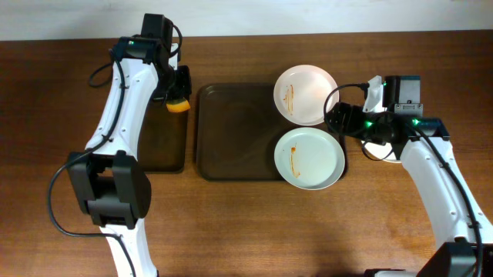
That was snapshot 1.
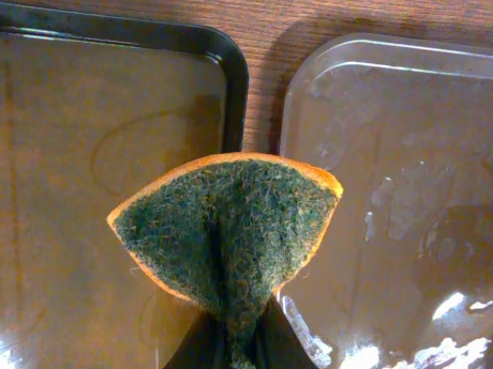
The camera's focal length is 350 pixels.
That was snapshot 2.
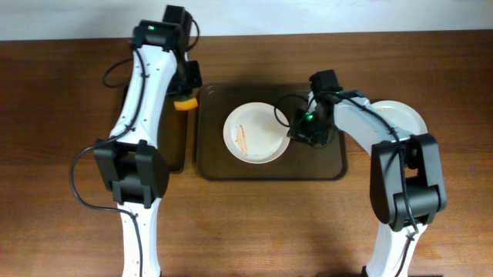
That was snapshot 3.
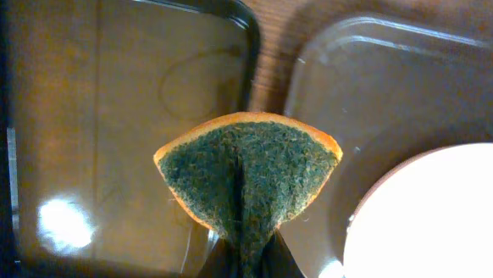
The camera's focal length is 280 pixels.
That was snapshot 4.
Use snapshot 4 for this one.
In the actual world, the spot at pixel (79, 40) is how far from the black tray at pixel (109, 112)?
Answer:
5.6 centimeters
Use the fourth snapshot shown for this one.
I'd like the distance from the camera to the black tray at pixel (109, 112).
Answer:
21.8 centimeters
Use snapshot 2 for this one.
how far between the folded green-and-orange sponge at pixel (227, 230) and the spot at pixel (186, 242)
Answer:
1.0 centimeters
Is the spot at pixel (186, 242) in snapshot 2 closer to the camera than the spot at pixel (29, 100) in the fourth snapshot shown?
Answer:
yes
